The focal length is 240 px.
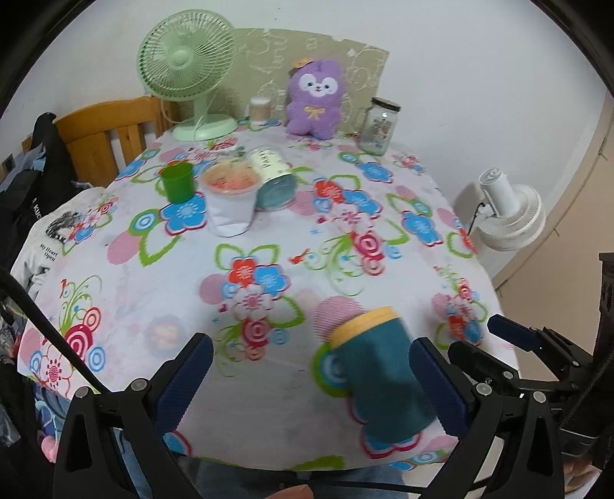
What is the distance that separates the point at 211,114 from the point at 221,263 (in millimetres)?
531

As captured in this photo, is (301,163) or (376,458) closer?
(376,458)

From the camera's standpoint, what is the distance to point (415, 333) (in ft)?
0.779

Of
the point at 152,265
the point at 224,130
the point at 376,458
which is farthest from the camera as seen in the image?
the point at 224,130

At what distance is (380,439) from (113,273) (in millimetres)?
328

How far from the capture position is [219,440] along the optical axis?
0.473ft

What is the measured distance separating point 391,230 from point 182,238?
29.4cm

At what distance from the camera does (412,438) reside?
0.538ft

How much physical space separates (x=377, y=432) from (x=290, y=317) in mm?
135

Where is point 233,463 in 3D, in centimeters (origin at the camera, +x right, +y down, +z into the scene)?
(-6.1, 15.8, 13.4)

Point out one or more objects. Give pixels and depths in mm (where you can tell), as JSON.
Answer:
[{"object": "white paper cup", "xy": [230, 201], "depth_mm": 239}, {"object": "teal cup", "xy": [385, 377], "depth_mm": 151}, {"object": "purple plush toy", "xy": [316, 99], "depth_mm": 447}, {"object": "glass jar", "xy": [380, 124]}, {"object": "green desk fan", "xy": [188, 69]}, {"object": "green cup", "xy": [177, 180], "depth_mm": 274}]

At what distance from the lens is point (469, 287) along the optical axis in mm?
297

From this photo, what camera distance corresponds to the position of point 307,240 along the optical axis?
0.970 feet

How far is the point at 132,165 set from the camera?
0.359 metres

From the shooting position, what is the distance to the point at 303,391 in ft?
0.606

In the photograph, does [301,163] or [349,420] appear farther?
[301,163]

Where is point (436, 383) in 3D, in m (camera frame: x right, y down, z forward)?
(0.053, 0.047, 0.078)

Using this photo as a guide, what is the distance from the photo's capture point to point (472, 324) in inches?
10.06
